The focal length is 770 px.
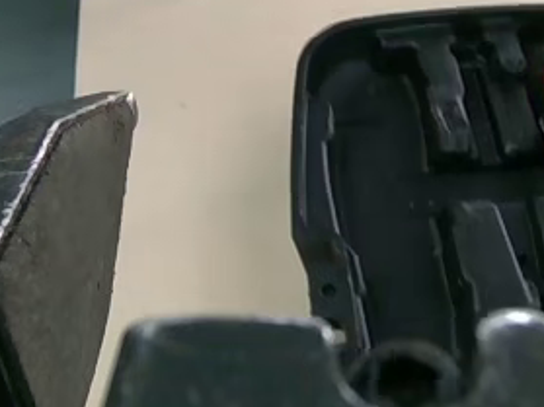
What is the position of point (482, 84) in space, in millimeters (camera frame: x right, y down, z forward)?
(83, -47, 297)

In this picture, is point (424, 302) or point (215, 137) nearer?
point (424, 302)

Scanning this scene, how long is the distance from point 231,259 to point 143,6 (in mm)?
141

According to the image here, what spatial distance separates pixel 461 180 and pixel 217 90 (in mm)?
106

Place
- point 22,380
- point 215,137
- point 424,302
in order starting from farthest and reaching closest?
point 215,137, point 424,302, point 22,380

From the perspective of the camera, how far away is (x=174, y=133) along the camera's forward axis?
30.7 cm

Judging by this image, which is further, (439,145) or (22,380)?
(439,145)

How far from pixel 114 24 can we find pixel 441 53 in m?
0.148

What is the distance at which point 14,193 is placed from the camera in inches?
2.70

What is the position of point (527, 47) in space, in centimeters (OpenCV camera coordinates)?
(10.4, -6.3, 30.3)

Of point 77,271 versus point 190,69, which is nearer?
point 77,271

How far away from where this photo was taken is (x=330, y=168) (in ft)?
0.915

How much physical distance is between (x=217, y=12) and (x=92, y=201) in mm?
275

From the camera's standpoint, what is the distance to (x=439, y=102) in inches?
11.20

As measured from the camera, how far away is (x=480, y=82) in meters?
0.299

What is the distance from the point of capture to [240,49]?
0.332 metres

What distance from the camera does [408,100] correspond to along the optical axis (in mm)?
305

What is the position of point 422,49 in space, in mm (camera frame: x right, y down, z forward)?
(59, -60, 296)

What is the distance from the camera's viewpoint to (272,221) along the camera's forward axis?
0.926 feet

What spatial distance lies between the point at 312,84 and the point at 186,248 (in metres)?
0.078

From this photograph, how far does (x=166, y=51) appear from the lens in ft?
1.096

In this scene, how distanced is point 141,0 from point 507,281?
20.9 centimetres

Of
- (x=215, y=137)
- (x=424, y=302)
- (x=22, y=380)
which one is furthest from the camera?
(x=215, y=137)
